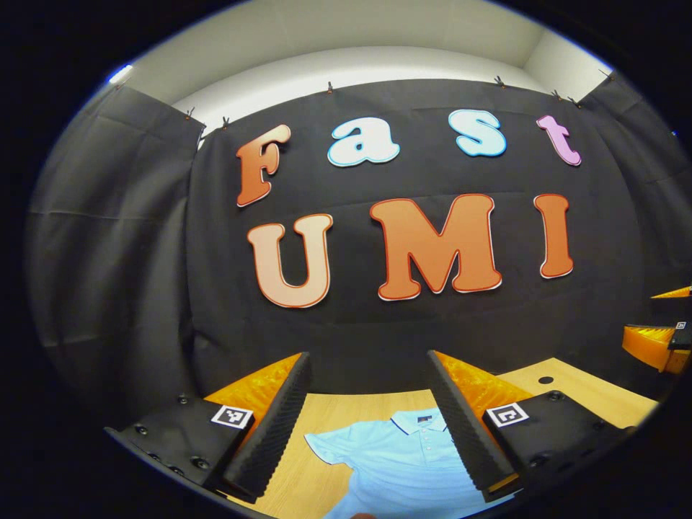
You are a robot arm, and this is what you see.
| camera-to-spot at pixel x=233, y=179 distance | 81.9 cm |
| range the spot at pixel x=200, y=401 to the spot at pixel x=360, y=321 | 63.6 cm |
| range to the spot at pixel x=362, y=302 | 67.8 cm |
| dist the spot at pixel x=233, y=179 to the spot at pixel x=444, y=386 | 99.5 cm |
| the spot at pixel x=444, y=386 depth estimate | 9.6 cm |
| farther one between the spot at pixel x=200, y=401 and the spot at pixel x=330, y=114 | the spot at pixel x=330, y=114 |
